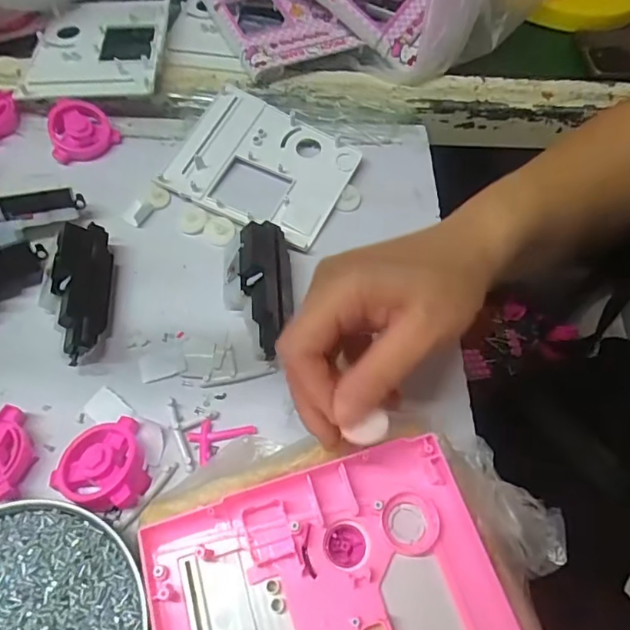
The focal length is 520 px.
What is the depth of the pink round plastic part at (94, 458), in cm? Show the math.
Opposite edges: (49, 478), (151, 478)
Actual size ≈ 5.9 cm
Size in the image = 151 - 49 = 102 px
Distance from the camera = focal length · actual size / size in the image = 520 · 5.9 / 102 = 30.1 cm
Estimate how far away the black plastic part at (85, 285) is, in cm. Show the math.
Opposite edges: (86, 226), (74, 366)
Actual size ≈ 9.7 cm
Size in the image = √((86 - 74)² + (366 - 226)²) = 141 px
Distance from the camera = focal length · actual size / size in the image = 520 · 9.7 / 141 = 35.8 cm
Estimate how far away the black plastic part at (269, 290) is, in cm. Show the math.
Opposite edges: (261, 223), (271, 360)
Actual size ≈ 9.5 cm
Size in the image = √((271 - 261)² + (360 - 223)²) = 137 px
Distance from the camera = focal length · actual size / size in the image = 520 · 9.5 / 137 = 36.1 cm
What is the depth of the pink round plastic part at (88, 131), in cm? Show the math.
Opposite edges: (48, 133), (120, 133)
Actual size ≈ 6.0 cm
Size in the image = 120 - 48 = 72 px
Distance from the camera = focal length · actual size / size in the image = 520 · 6.0 / 72 = 43.3 cm
